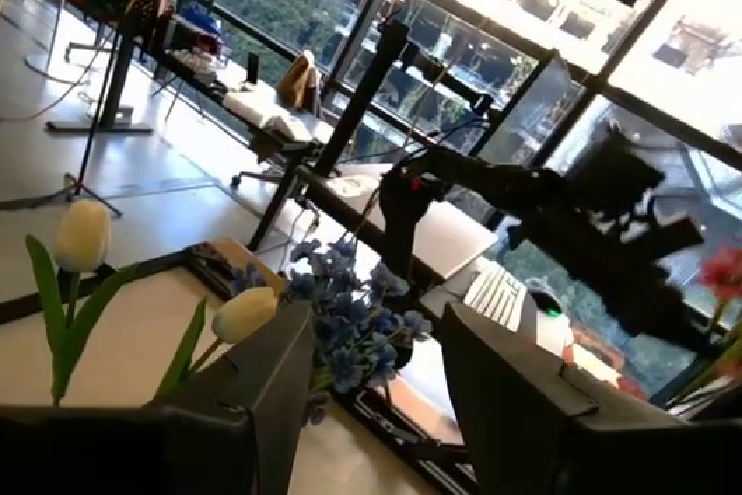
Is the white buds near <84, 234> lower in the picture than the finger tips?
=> no
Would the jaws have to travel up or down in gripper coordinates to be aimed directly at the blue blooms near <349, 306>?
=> down
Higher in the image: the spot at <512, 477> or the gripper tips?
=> the gripper tips
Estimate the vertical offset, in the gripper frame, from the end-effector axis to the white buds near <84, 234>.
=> down by 33 mm
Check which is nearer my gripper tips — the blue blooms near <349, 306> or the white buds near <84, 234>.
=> white buds
